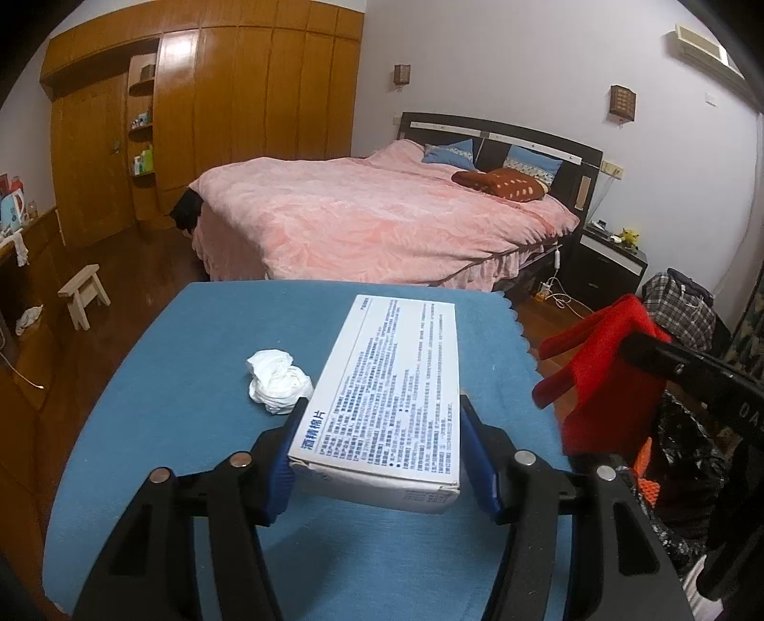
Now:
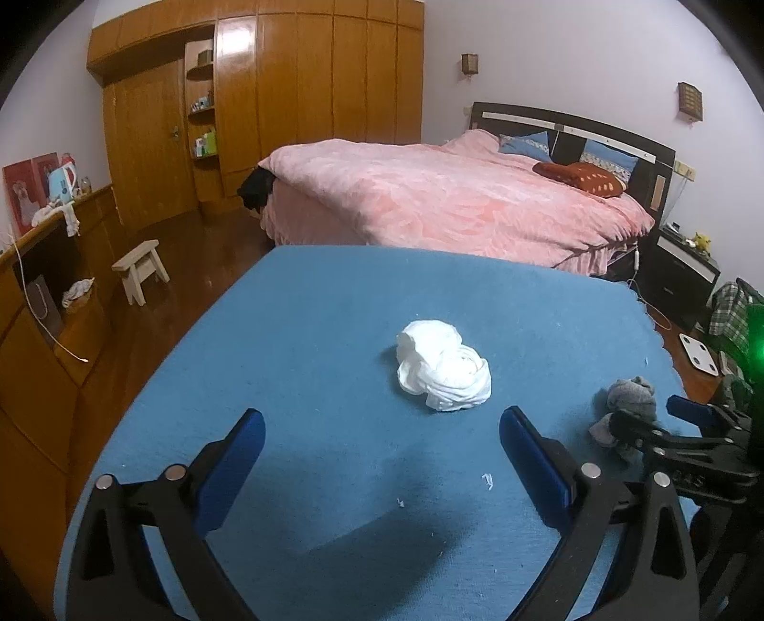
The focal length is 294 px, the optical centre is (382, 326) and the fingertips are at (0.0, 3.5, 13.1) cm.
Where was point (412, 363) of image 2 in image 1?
[255, 381]
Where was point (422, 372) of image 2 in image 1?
[258, 388]
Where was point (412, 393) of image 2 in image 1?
[257, 402]
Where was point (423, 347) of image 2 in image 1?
[259, 371]
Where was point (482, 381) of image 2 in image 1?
[301, 392]
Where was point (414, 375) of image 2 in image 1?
[256, 390]
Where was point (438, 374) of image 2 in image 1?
[265, 389]
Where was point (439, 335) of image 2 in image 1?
[273, 360]
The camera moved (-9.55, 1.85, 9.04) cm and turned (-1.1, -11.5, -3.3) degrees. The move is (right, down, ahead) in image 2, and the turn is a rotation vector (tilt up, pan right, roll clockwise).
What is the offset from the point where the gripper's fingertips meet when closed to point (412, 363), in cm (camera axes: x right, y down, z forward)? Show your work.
Match in image 1: (255, 381)
Lens distortion: too large to triangulate
Depth by eye ≈ 20.6 cm
Right of the camera = (x - centre x) × depth / focal length = (412 - 382) × 20.6 / 294 = 2.1 cm
Down from the camera = (y - centre y) × depth / focal length = (363 - 326) × 20.6 / 294 = 2.6 cm
Offset = (right, down, depth) - fingertips = (2.1, 2.6, 20.6) - (0.0, 3.5, 13.1) = (2.1, -0.9, 7.5) cm
Is that point where the fingertips would close? no
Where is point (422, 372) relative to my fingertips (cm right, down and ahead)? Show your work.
Match in image 1: (258, 388)
Lens distortion: too large to triangulate
Depth by eye ≈ 19.0 cm
Right of the camera = (x - centre x) × depth / focal length = (422 - 382) × 19.0 / 294 = 2.6 cm
Down from the camera = (y - centre y) × depth / focal length = (372 - 326) × 19.0 / 294 = 3.0 cm
Offset = (right, down, depth) - fingertips = (2.6, 3.0, 19.0) - (0.0, 3.5, 13.1) = (2.6, -0.5, 5.9) cm
Is that point where the fingertips would close? no
